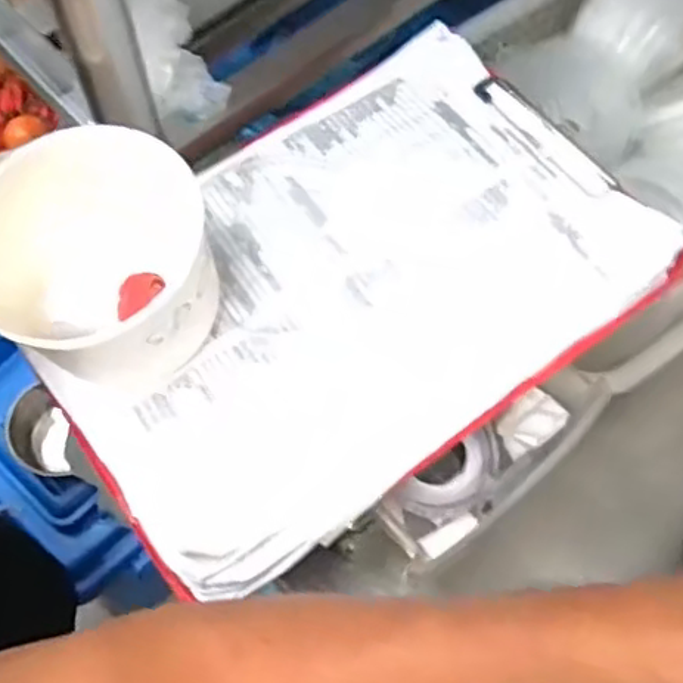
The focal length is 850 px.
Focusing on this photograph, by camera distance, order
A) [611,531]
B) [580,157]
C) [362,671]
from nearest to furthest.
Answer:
1. [362,671]
2. [580,157]
3. [611,531]

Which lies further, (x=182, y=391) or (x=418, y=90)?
(x=418, y=90)

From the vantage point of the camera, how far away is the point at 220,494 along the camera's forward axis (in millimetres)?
436

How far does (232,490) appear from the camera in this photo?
1.435 ft

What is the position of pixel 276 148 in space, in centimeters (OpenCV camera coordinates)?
(-4.1, -12.3, 54.1)

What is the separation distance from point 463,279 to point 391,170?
88 mm

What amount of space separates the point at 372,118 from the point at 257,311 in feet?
0.51

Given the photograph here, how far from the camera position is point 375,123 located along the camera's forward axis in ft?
1.79

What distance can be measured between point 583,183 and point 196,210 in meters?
0.25

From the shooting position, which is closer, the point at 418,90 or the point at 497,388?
the point at 497,388

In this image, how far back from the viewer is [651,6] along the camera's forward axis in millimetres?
669

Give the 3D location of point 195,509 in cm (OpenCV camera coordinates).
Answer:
(-7.5, 8.6, 43.0)

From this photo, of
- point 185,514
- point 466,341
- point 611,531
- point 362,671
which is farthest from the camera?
point 611,531

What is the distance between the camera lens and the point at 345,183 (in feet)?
1.73

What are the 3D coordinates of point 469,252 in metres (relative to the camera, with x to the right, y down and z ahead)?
(0.075, -0.052, 0.502)

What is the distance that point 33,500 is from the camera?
1050 mm

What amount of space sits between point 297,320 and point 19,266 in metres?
0.15

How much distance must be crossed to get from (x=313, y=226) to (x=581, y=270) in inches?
6.26

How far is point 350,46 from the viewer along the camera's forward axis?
58.4 centimetres

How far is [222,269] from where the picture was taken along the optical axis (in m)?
0.50

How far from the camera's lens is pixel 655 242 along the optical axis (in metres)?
0.49

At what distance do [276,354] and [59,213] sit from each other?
0.454ft

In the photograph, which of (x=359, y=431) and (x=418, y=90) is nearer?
(x=359, y=431)
